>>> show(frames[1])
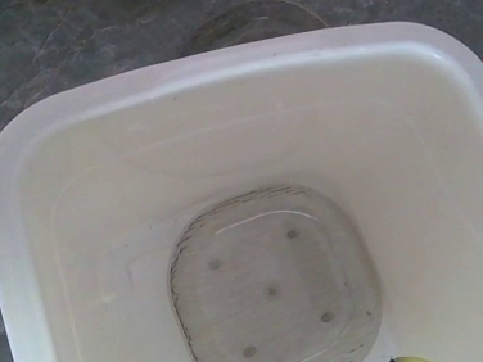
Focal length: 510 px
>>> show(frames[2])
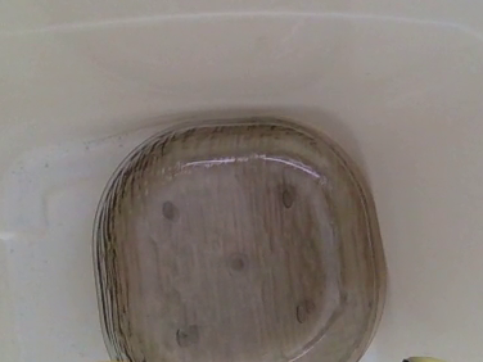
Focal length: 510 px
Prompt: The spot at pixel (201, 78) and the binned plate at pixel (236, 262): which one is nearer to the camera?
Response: the spot at pixel (201, 78)

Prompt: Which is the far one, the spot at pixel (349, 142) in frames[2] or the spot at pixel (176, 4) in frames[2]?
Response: the spot at pixel (349, 142) in frames[2]

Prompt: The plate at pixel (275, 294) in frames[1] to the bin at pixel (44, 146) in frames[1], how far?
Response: 21.7cm

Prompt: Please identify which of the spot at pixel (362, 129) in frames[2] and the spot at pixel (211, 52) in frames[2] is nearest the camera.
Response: the spot at pixel (211, 52) in frames[2]

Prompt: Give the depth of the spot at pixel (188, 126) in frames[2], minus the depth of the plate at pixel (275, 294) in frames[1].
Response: -11.4cm

